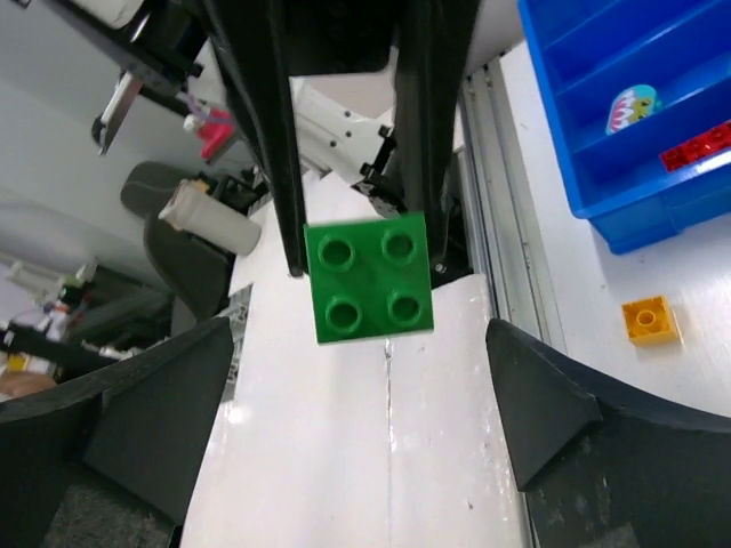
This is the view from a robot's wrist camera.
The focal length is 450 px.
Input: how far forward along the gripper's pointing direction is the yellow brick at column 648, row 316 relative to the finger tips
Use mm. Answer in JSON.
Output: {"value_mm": 120}
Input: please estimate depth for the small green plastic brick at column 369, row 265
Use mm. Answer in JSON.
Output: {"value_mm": 117}
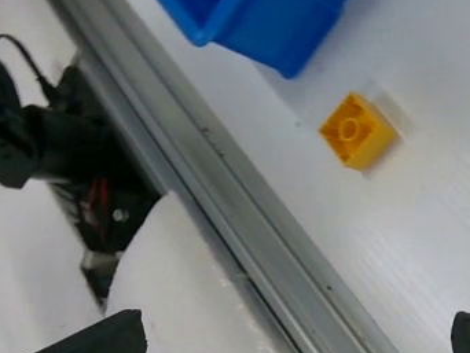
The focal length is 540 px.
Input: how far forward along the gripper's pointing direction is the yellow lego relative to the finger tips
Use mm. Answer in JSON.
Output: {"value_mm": 171}
